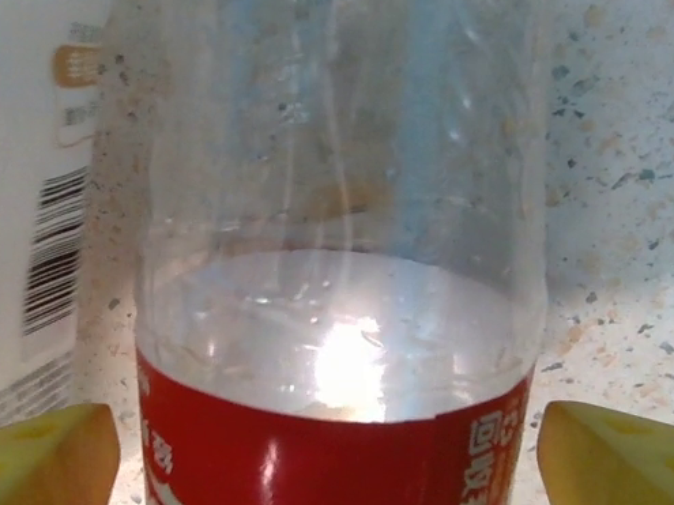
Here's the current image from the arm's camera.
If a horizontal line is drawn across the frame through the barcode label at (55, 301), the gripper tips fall below it.
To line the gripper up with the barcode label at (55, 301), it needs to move 6.3 cm to the left.
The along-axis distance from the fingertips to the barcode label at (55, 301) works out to 3.6 cm.
